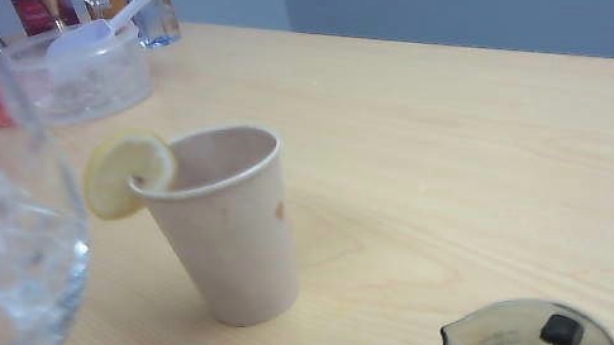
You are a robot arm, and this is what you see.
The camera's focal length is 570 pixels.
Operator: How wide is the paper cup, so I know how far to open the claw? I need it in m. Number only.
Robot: 0.063
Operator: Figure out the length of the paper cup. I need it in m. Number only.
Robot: 0.108
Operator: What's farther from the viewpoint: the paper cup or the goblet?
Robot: paper cup
